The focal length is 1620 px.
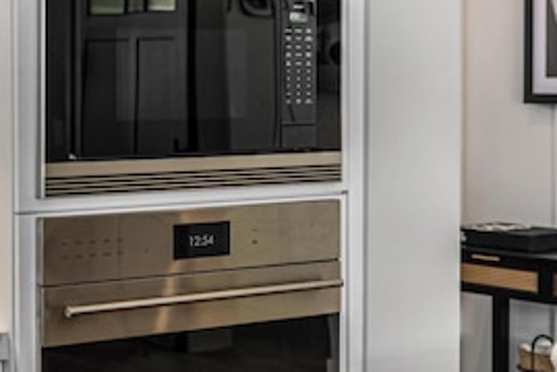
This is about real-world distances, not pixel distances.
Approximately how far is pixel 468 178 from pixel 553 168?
45 cm

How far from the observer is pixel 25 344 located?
10.6ft

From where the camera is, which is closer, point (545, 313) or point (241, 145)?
point (241, 145)

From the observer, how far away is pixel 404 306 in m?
3.90

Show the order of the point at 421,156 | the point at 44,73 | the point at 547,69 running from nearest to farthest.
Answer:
the point at 44,73
the point at 421,156
the point at 547,69

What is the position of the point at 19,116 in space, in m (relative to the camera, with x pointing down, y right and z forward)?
(-0.14, -0.51, 3.20)

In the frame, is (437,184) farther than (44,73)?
Yes

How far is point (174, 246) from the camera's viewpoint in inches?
135

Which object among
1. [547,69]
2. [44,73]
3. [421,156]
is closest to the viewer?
[44,73]

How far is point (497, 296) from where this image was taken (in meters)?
5.85

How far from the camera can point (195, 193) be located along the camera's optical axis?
11.4 ft

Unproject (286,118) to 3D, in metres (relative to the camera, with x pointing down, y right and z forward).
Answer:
(-0.15, 0.02, 3.64)

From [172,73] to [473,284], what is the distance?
108 inches

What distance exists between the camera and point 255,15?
357cm

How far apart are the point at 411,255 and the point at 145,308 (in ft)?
2.65

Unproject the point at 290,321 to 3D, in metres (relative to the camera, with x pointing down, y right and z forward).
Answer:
(0.31, 0.03, 3.66)

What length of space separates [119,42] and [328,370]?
37.5 inches

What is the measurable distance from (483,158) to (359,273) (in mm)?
2700

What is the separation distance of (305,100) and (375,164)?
27 cm

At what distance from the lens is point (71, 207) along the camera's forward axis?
3.27 metres

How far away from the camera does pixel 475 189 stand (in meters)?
6.46

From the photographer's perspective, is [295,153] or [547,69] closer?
[295,153]

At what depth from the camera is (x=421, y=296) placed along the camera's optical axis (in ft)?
12.9
